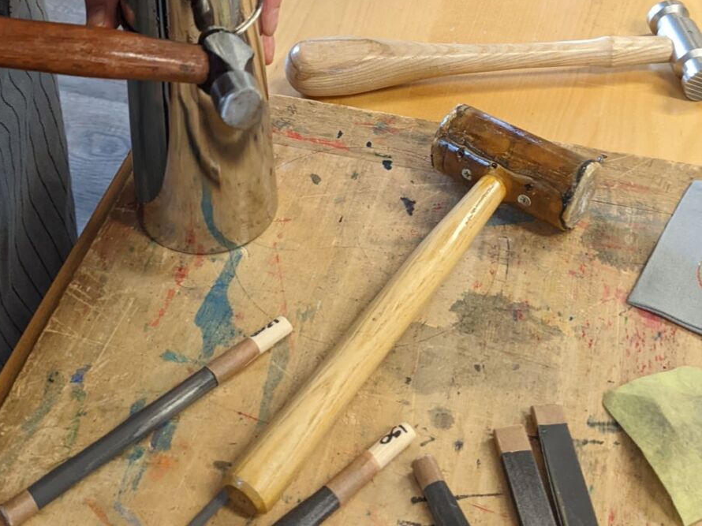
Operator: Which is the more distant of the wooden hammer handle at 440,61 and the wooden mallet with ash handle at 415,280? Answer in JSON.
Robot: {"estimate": "wooden hammer handle"}
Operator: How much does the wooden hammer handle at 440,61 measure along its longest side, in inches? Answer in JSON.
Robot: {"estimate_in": 9.0}
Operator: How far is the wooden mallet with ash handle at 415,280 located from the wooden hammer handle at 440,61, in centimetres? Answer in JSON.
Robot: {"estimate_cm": 17.3}
